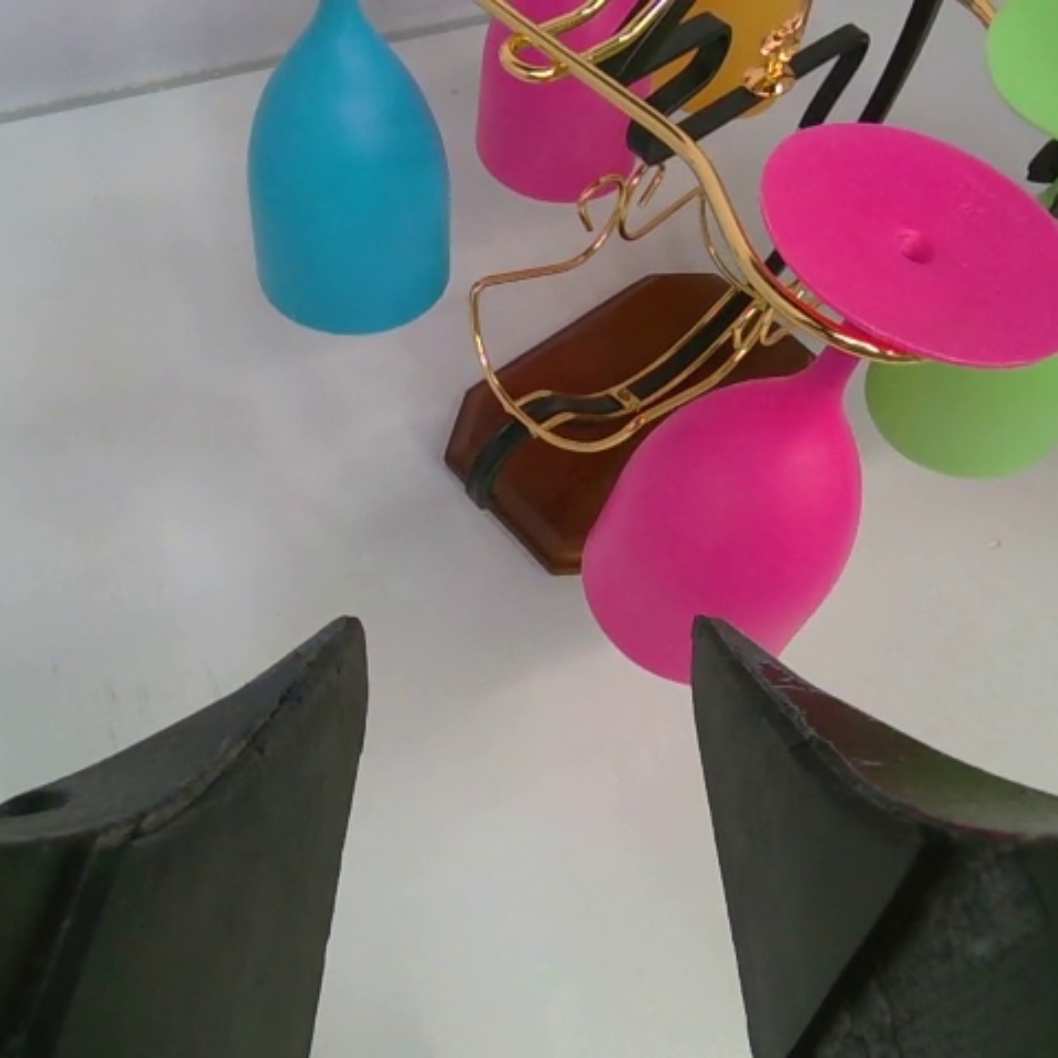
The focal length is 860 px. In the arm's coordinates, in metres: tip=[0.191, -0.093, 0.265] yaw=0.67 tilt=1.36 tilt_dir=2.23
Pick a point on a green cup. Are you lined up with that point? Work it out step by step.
Green cup: pixel (957, 419)
Going straight down, the gripper lands at: (500, 847)
Offset right in the image: about 0.170 m
Offset up in the image: about 0.134 m
Image right, in the arm's axes = (cos(yaw), sin(yaw)) = (cos(0.67), sin(0.67)) = (0.784, 0.621)
Image up, in the arm's axes = (-sin(yaw), cos(yaw)) = (-0.621, 0.784)
Move = offset right * image right + offset up * image up = 0.170 * (0.784, 0.621) + 0.134 * (-0.621, 0.784) = (0.050, 0.211) m
New position = tip + move = (0.191, -0.093) + (0.050, 0.211) = (0.241, 0.118) m
Distance to move = sqrt(0.050^2 + 0.211^2) = 0.217 m
Lined up (within 0.02 m)? 0.217 >= 0.02, so no
